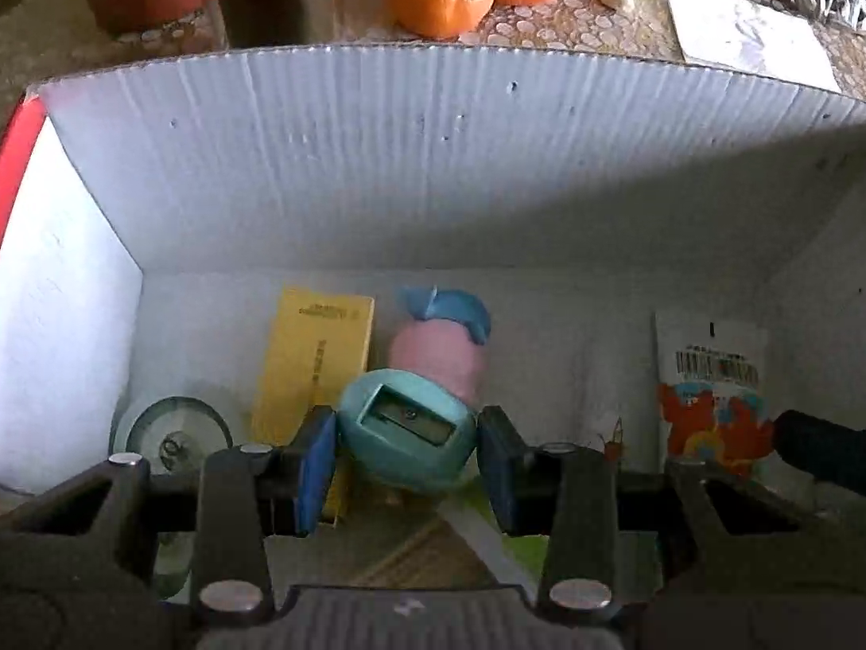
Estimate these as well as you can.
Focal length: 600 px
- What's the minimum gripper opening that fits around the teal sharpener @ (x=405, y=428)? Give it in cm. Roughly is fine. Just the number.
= 3
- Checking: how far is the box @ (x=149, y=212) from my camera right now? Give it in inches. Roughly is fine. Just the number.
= 7
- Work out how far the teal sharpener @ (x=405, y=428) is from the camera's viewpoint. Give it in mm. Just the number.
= 142
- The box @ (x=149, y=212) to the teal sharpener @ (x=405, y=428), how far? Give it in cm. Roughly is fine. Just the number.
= 11
